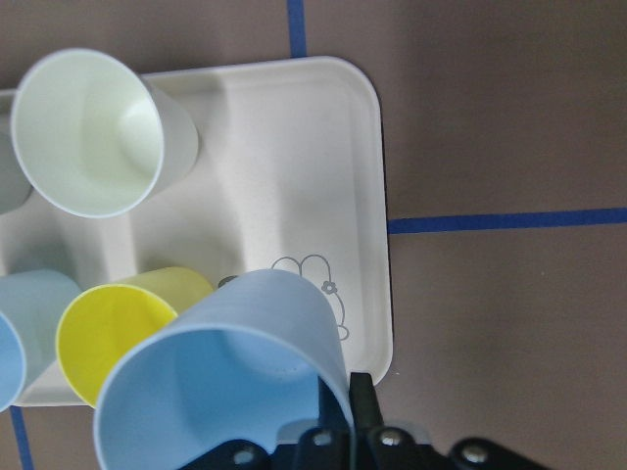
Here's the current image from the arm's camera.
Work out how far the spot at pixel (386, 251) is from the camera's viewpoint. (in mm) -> 296 mm
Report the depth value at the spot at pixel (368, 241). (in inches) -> 11.9 in
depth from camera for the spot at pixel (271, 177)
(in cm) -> 30.0 cm
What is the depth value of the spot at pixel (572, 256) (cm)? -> 29.7 cm
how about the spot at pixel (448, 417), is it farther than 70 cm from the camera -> No
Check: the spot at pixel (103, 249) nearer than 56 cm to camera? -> Yes
